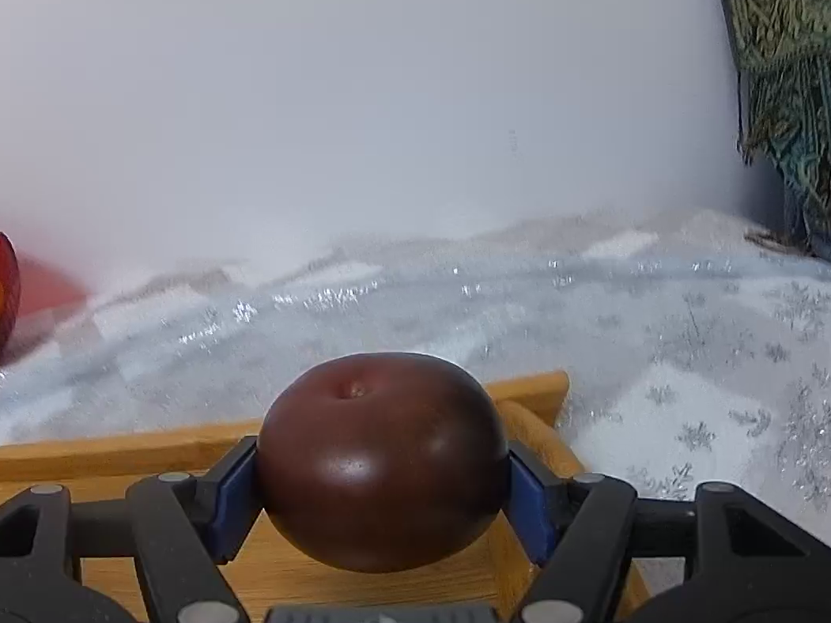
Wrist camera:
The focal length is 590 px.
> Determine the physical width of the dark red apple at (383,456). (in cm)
That'd be about 5.5cm.
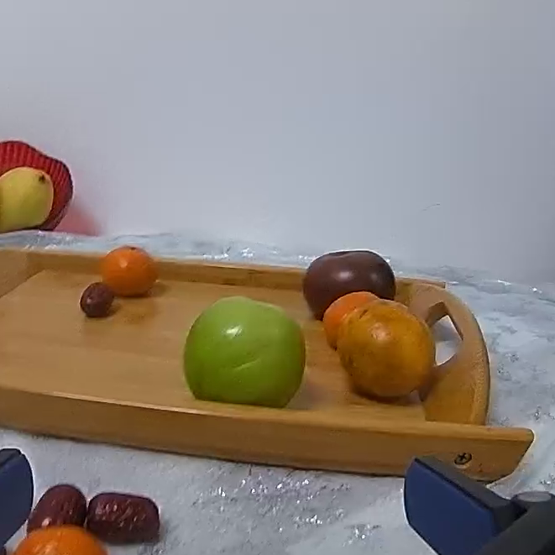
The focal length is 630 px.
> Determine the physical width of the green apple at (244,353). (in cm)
That'd be about 5.7cm.
